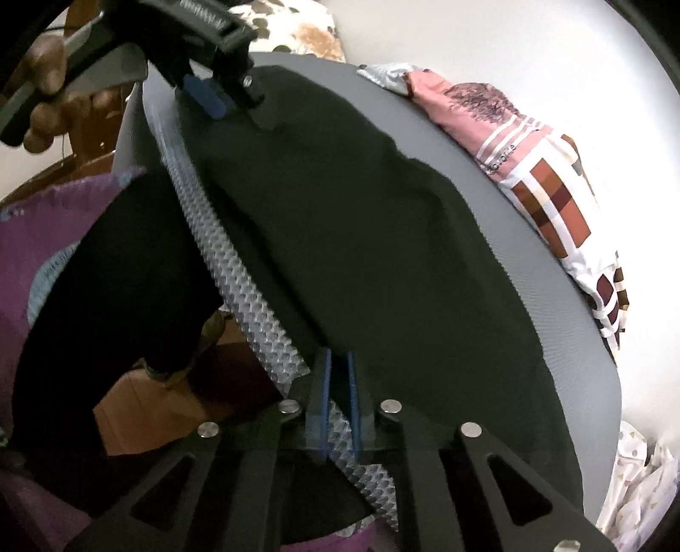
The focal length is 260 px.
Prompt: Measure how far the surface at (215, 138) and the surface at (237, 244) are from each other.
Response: 11.5 cm

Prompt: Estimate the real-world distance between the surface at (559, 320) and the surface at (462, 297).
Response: It's about 24.1 cm.

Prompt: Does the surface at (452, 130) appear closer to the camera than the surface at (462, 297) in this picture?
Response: nope

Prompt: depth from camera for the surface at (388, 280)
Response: Maybe 16.6 cm.

